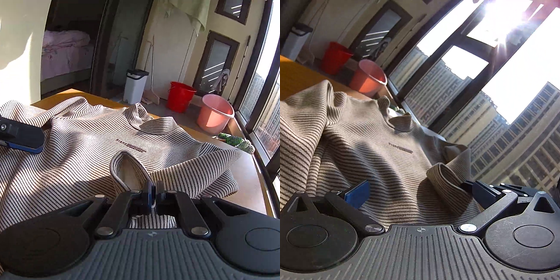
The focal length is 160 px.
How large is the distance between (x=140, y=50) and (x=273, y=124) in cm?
182.4

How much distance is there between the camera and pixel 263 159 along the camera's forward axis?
0.909 meters

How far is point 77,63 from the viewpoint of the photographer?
1.763 m

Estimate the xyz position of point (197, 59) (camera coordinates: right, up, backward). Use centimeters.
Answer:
(73.5, 107.7, -184.9)

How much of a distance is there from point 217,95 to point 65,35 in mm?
1899

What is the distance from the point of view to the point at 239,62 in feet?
5.325

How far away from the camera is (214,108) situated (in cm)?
176.5

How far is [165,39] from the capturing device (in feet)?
5.823

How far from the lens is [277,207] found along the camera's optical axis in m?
0.569

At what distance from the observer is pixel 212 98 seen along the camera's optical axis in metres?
1.769

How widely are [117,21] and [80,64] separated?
34.82 inches

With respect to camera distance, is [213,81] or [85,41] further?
[213,81]

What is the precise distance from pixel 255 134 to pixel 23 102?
1800 mm

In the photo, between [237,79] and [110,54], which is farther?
[237,79]

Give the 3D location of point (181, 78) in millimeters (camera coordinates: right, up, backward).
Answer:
(537, 836, -2002)

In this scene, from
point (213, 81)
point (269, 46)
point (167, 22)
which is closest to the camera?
point (269, 46)

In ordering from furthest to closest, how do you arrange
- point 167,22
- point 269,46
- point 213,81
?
point 213,81, point 167,22, point 269,46

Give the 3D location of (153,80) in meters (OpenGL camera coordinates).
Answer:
(0.166, 0.800, -2.035)

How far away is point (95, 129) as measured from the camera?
0.290 m

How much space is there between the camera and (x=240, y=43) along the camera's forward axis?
1506 mm

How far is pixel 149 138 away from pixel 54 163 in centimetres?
18.0

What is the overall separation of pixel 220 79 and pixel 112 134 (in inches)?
79.60

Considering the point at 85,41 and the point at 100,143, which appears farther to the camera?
the point at 85,41
